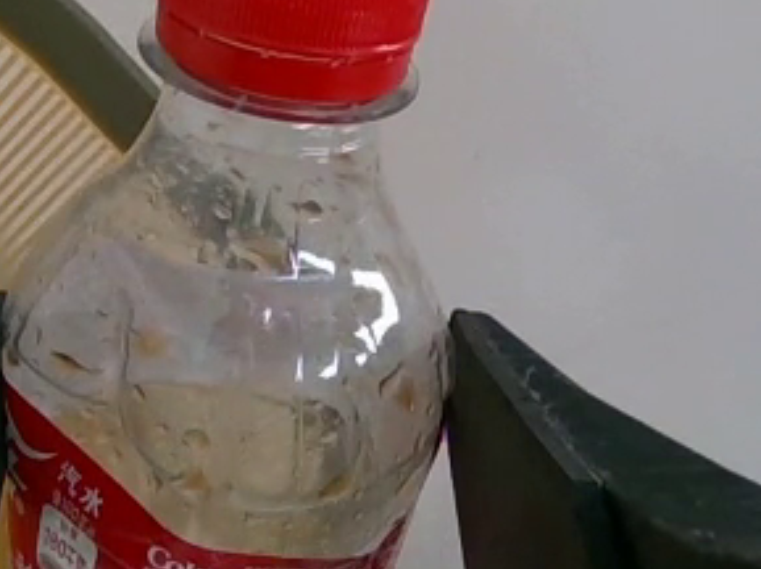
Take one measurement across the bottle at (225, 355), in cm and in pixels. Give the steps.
True size ~ 5.6 cm
Edge pixels: (6, 355), (446, 355)
Apparent size = 446 - 6 = 440 px
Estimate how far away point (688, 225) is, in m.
0.537
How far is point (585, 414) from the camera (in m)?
0.101
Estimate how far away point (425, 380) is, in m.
0.129
